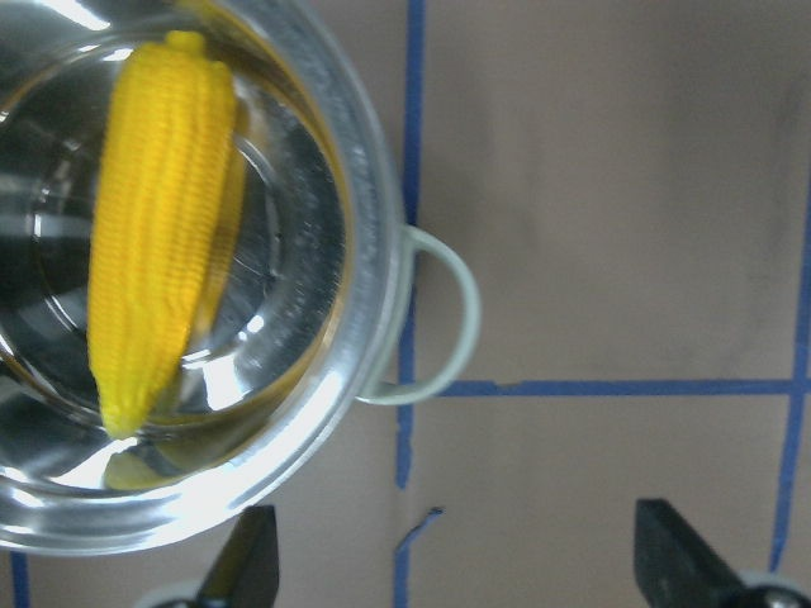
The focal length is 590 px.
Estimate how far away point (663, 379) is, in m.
0.361
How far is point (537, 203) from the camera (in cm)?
34.6
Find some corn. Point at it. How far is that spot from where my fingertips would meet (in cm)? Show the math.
Where the fingertips would meet: pixel (451, 517), depth ≈ 16.0 cm
Corn: pixel (170, 180), depth ≈ 24.8 cm
Ahead = object depth - fingertip depth = 24.8 - 16.0 = 8.8 cm
Right of the fingertips ≈ -11.2 cm
Down from the fingertips ≈ -11.1 cm
Distance = √(ahead² + right² + down²) = √(8.8² + (-11.2)² + (-11.1)²) = 18.1 cm
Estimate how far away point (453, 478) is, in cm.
36.6
